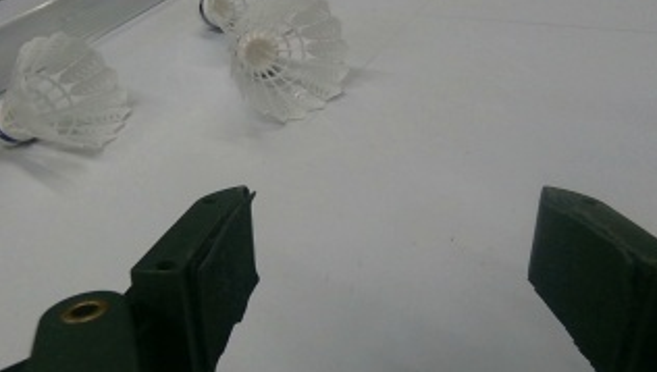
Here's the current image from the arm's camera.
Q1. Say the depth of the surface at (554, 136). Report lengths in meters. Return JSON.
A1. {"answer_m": 0.196}

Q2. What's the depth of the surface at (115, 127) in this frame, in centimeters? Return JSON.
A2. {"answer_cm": 27.7}

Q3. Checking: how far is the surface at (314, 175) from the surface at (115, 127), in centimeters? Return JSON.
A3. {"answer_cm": 14.2}

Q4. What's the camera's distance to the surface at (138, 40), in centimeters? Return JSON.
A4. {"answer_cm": 37.1}

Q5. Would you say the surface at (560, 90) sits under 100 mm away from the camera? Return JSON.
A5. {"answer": false}

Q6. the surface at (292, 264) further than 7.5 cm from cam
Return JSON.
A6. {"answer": true}

